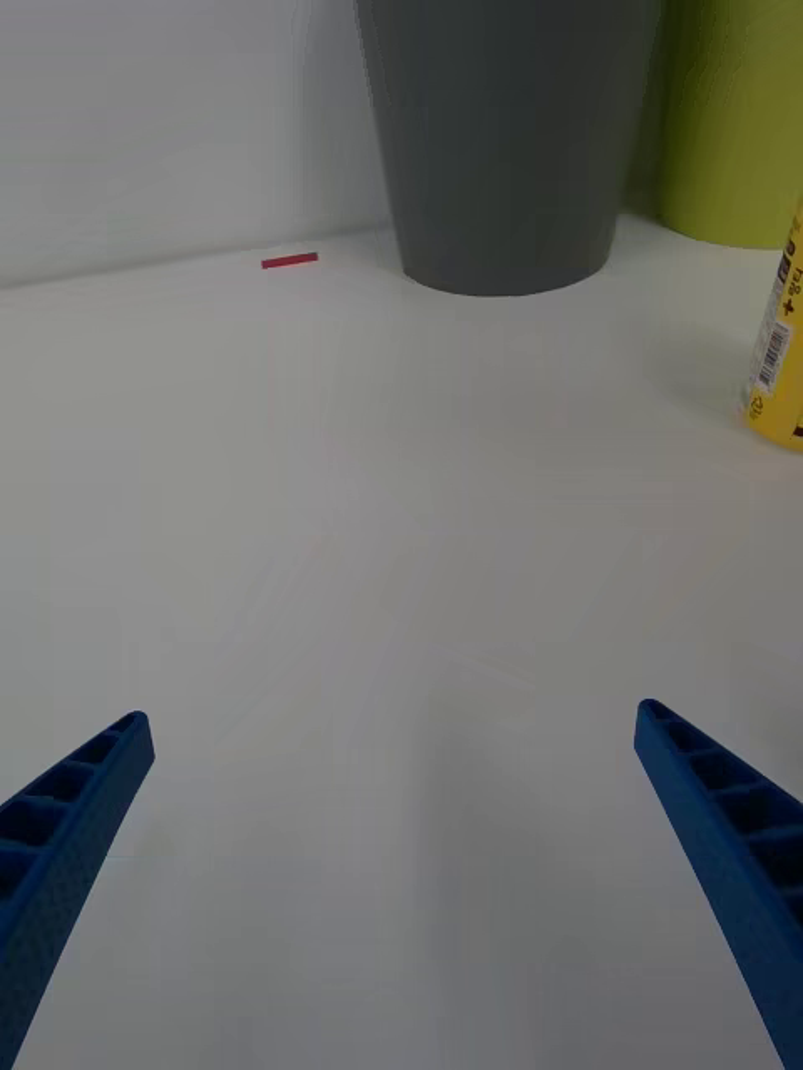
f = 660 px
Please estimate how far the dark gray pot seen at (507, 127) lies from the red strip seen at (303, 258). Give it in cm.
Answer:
21.0
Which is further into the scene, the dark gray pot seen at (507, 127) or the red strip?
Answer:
red strip
